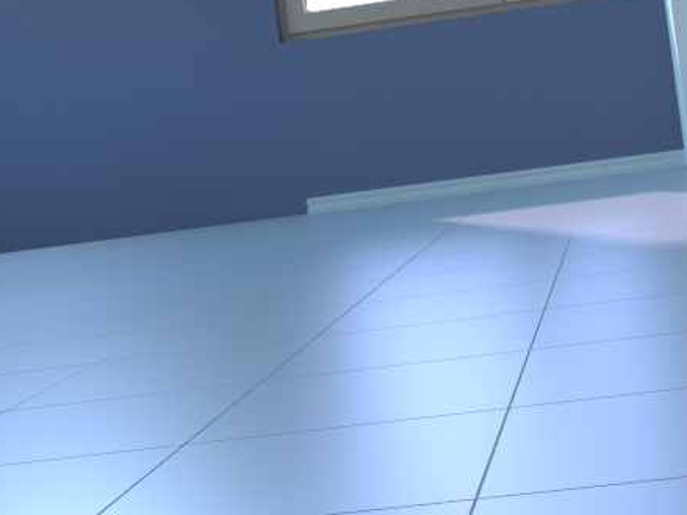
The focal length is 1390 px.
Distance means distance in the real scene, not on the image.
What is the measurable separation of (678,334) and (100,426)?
78 cm

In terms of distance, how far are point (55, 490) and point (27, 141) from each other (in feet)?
15.1

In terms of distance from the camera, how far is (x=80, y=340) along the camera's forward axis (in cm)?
280

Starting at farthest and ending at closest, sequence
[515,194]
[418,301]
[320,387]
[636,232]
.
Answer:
[515,194]
[636,232]
[418,301]
[320,387]

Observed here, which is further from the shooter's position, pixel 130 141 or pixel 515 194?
pixel 130 141

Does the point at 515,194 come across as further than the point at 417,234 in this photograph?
Yes

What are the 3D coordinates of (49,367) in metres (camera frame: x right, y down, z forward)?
(-0.51, 0.19, 2.50)

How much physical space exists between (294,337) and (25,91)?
3858 mm

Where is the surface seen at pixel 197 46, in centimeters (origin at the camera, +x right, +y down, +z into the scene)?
(-60, -88, 579)

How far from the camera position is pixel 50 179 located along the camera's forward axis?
5.98m

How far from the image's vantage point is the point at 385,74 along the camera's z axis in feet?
18.5

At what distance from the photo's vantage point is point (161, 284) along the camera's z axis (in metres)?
3.69

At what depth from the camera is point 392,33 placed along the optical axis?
18.4ft

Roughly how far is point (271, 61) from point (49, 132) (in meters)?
1.00

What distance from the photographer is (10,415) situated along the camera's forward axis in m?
2.07

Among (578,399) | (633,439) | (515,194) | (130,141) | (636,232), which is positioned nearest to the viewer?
(633,439)

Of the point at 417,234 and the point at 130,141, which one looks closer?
the point at 417,234

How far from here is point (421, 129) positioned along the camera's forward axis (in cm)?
564

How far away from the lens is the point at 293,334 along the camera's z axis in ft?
8.02

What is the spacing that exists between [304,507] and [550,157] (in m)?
4.36

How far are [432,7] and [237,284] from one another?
2.53 meters

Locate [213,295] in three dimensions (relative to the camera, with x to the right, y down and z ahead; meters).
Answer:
(-0.29, 0.08, 3.25)

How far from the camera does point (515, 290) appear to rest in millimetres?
2570
